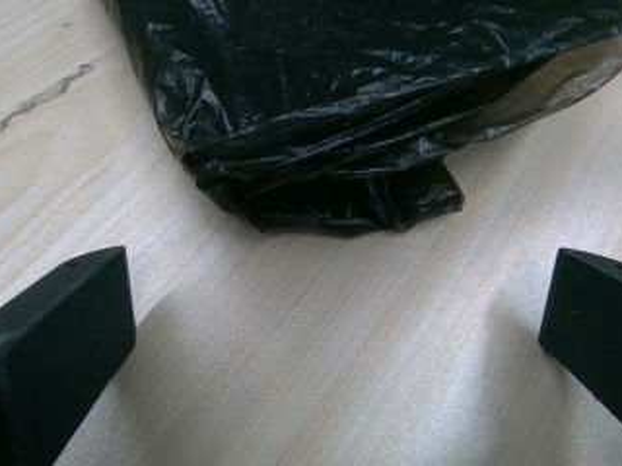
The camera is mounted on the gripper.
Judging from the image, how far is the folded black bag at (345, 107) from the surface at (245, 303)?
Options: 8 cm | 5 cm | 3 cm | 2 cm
5 cm
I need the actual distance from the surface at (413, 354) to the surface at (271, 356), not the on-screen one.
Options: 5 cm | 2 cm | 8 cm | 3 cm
3 cm
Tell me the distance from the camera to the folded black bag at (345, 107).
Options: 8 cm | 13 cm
8 cm
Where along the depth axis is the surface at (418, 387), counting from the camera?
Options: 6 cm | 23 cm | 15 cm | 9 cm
9 cm
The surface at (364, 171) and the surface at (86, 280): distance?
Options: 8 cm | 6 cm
6 cm
